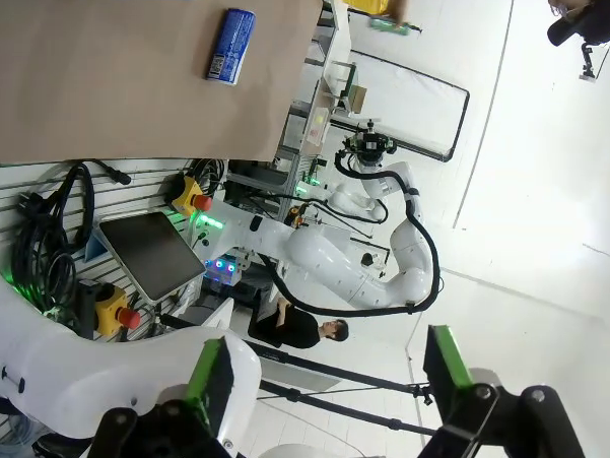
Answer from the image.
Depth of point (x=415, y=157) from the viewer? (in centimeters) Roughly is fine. 457
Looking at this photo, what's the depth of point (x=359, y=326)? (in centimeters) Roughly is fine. 511
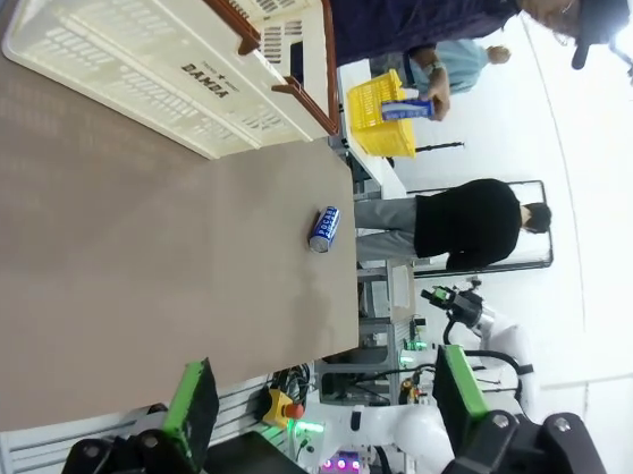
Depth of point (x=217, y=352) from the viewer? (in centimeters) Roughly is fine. 59
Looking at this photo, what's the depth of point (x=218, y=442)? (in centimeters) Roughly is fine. 76
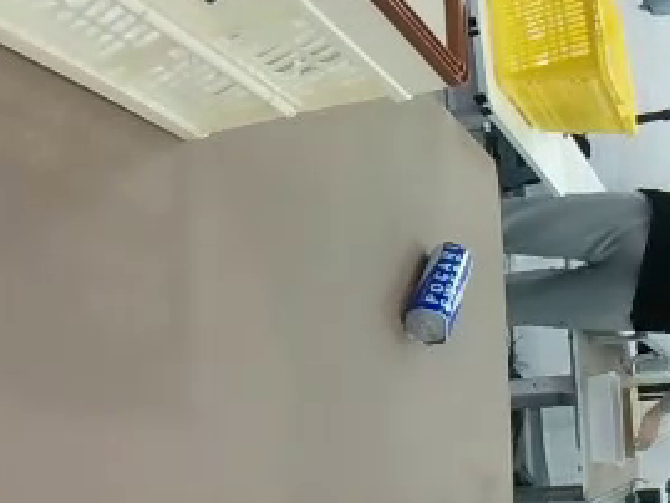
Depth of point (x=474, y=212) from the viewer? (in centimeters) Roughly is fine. 125
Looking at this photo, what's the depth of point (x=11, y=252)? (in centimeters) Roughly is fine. 47
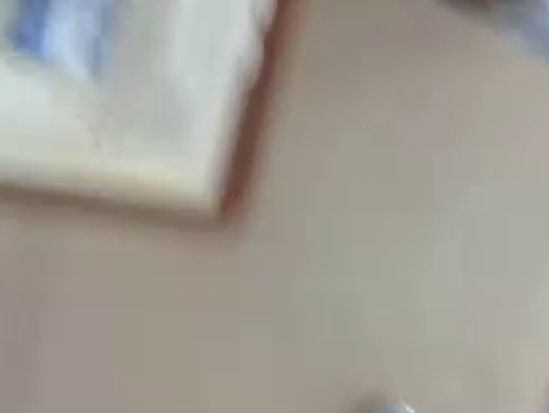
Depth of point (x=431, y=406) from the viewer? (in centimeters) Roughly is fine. 78
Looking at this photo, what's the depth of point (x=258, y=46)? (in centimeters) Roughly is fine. 31
